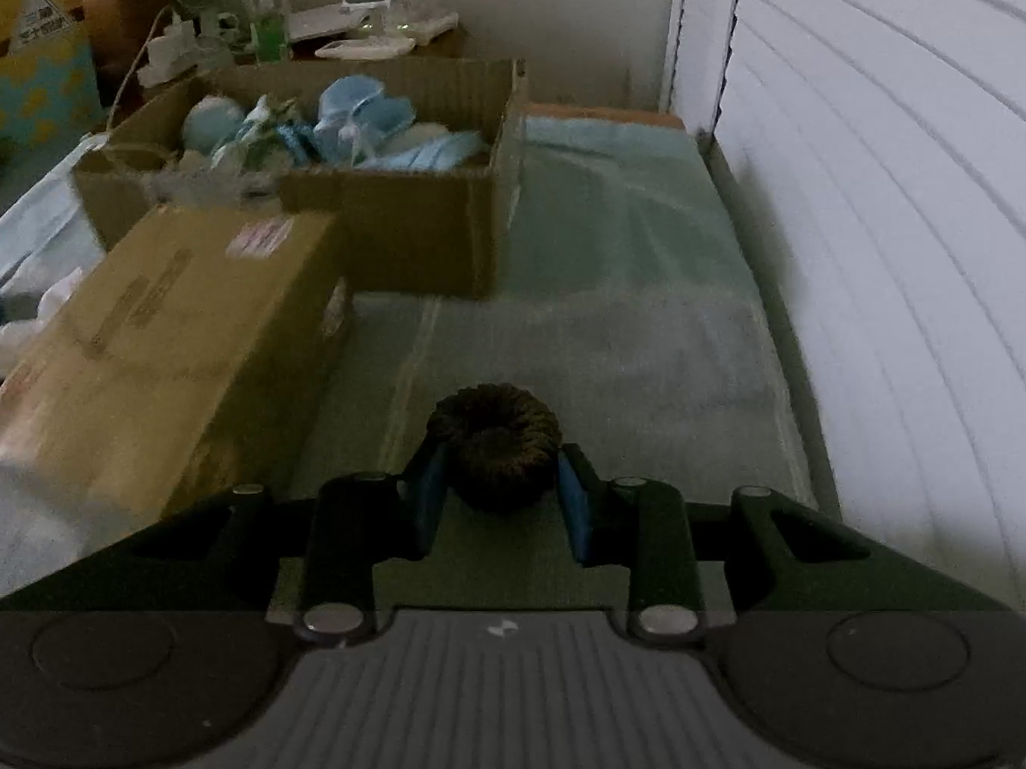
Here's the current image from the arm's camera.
green blanket (x, y)	598,297
closed tan carton visible	yes
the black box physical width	not in view
